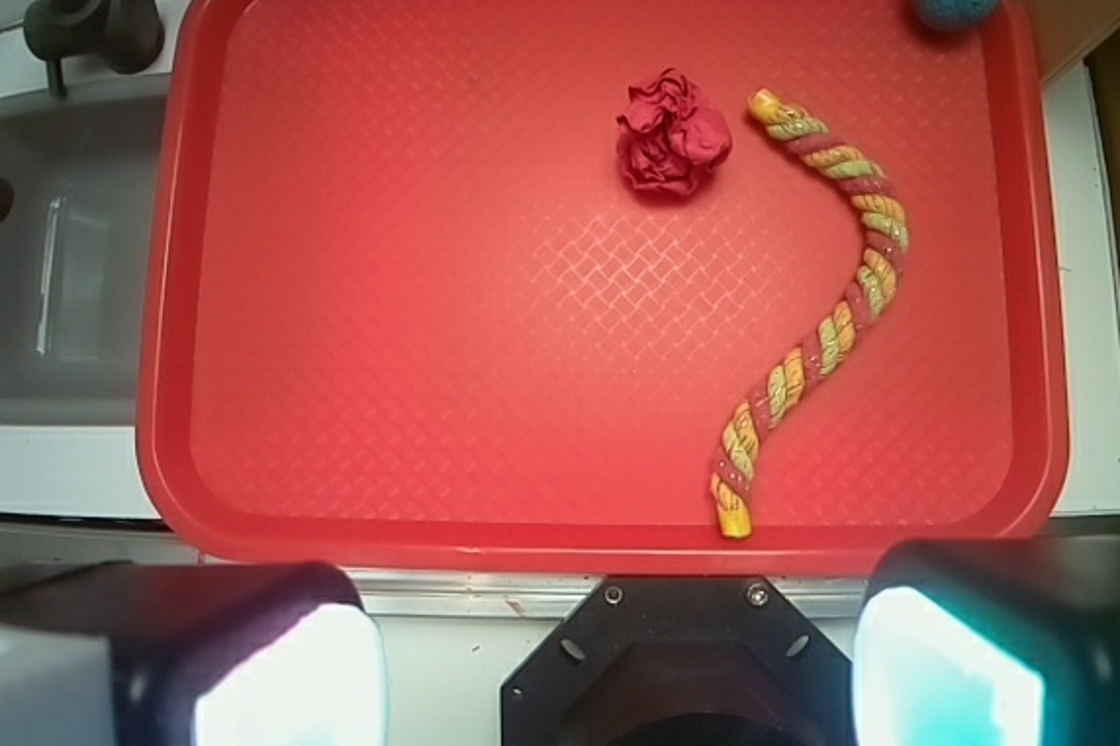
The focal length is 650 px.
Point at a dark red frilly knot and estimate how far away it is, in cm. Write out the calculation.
Position in the image: (672, 136)
Opposite edges: (623, 177), (704, 102)
Span in pixels = √((704 - 623)² + (177 - 102)²) = 110 px
Real span ≈ 4.5 cm
Depth = focal length · real span / span in pixels = 650 · 4.5 / 110 = 26.6 cm
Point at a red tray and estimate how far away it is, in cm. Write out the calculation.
Position in the image: (392, 378)
Opposite edges: (151, 249), (1052, 249)
Span in pixels = 1052 - 151 = 901 px
Real span ≈ 39.9 cm
Depth = focal length · real span / span in pixels = 650 · 39.9 / 901 = 28.8 cm
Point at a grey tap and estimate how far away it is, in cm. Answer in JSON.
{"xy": [77, 10], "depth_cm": 27.1}
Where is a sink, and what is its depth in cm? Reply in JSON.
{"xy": [61, 282], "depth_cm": 29.4}
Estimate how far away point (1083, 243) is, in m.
0.286
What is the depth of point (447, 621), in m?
0.277
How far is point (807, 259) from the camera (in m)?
0.286
